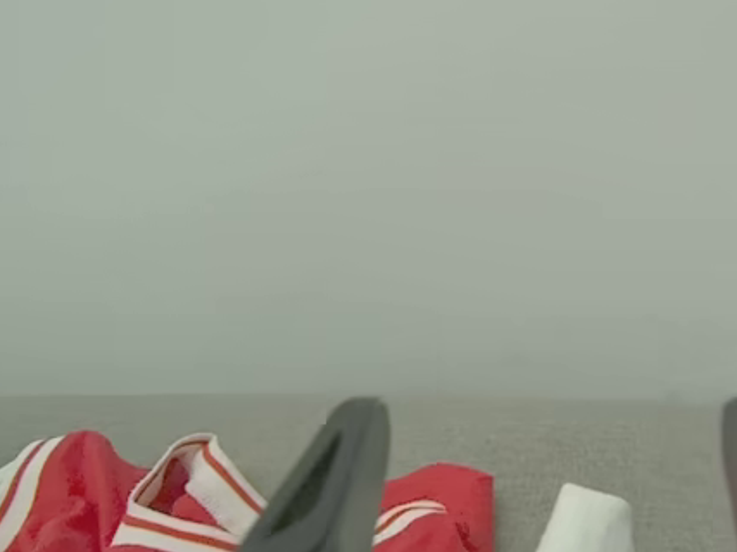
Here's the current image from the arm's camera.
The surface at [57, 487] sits 39 centimetres from the camera.
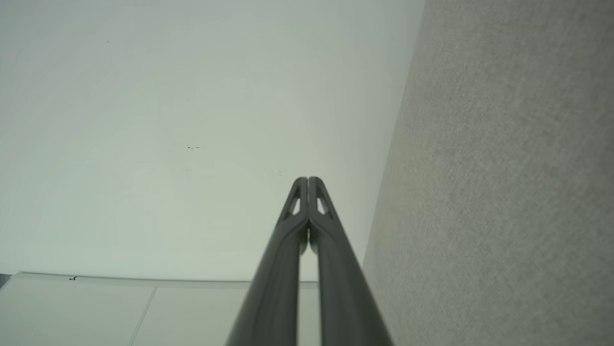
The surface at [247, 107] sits 60 centimetres from the camera.
